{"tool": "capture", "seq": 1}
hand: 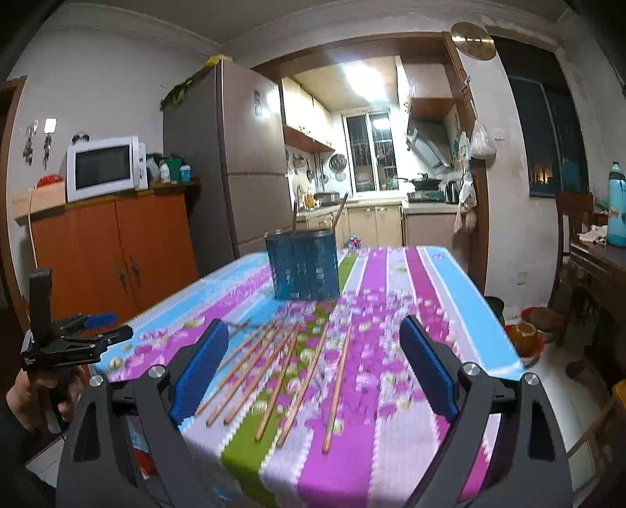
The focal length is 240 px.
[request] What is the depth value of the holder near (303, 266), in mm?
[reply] 472 mm
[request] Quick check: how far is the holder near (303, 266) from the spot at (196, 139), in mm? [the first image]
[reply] 1113 mm
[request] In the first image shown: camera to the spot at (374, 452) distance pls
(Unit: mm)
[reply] 157 mm
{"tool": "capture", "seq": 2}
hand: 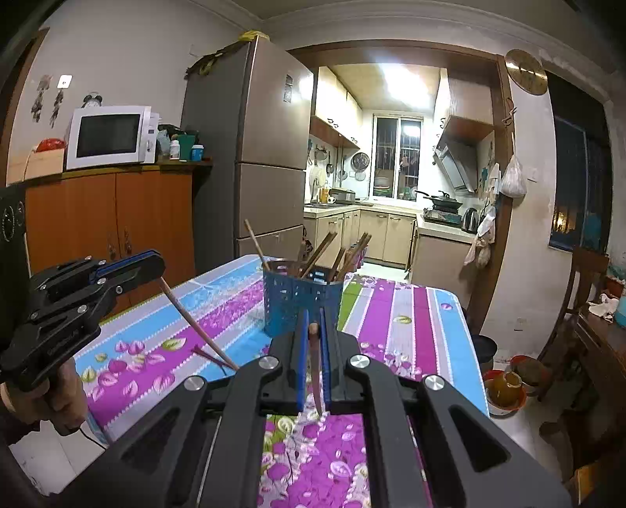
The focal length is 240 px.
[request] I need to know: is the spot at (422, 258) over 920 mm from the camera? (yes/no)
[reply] yes
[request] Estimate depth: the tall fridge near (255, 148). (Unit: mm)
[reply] 1002 mm
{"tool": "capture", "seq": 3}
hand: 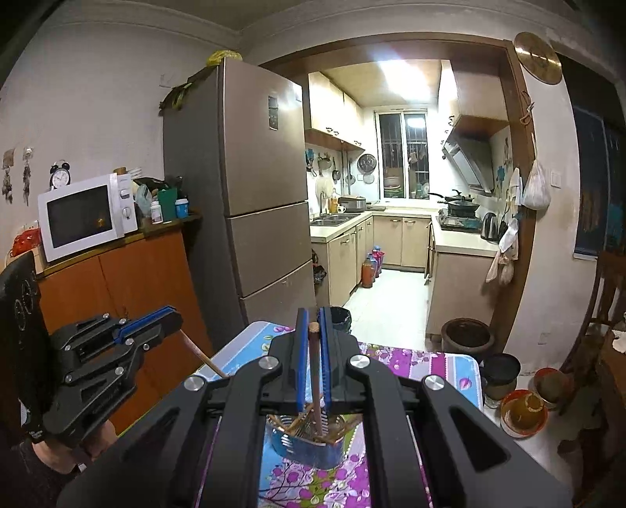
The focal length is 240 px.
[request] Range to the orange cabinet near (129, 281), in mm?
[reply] 729 mm
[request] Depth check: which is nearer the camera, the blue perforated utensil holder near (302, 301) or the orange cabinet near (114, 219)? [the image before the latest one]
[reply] the blue perforated utensil holder
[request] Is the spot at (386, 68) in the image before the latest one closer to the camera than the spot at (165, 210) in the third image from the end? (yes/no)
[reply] no
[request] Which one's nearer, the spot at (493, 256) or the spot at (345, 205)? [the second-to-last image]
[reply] the spot at (493, 256)
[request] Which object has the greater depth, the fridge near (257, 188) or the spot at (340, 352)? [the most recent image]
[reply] the fridge near (257, 188)
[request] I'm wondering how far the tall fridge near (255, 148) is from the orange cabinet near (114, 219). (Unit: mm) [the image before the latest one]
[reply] 693 mm
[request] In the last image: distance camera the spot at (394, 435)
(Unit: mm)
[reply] 46 mm
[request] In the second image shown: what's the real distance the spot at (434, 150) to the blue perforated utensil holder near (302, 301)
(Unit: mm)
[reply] 3002 mm
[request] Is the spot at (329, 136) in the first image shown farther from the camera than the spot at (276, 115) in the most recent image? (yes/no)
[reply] yes
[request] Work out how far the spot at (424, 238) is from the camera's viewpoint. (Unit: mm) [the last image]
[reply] 2796 mm
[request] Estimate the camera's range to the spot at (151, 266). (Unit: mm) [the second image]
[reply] 137 mm
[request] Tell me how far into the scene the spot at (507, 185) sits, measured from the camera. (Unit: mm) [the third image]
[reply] 1225 mm
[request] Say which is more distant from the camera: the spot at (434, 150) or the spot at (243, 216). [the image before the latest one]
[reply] the spot at (434, 150)
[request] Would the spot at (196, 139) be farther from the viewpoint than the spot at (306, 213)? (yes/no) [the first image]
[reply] no
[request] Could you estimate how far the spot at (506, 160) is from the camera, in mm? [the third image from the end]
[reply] 1079 mm
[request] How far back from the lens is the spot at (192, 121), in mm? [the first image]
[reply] 1075 mm
